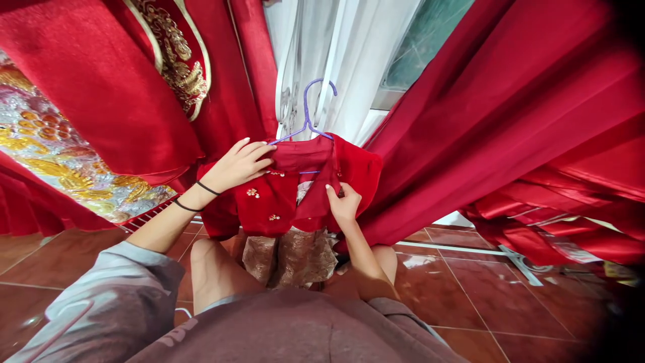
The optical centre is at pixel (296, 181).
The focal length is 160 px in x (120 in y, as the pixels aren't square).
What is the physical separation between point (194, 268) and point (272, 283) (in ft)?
1.673

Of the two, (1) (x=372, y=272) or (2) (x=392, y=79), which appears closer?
(1) (x=372, y=272)

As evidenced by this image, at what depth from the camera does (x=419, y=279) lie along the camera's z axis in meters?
1.014

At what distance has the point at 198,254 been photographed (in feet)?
1.711

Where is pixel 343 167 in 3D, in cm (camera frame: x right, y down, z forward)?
(10.8, -4.3, 36.6)

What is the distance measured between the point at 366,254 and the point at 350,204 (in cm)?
13.0

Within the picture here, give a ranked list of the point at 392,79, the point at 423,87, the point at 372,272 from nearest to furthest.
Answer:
the point at 372,272, the point at 423,87, the point at 392,79

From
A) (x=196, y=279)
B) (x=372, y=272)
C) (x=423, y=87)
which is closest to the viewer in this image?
(x=372, y=272)

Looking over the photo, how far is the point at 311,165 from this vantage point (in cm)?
36.4

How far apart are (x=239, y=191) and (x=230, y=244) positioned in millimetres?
895

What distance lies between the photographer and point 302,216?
42.8cm

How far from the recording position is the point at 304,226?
530mm

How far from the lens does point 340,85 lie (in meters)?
0.410

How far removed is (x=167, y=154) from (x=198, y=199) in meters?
0.106

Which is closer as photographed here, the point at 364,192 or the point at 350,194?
the point at 350,194

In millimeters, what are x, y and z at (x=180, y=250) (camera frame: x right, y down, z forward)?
(-734, 576, 1007)

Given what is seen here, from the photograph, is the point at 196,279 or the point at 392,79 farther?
the point at 392,79

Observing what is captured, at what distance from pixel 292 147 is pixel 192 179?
0.233m

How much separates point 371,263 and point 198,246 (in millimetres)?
550

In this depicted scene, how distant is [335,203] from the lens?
31.7 cm

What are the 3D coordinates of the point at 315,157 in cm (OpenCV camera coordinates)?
(4.1, -7.0, 33.7)

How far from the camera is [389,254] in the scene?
22.11 inches

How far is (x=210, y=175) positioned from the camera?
0.898ft
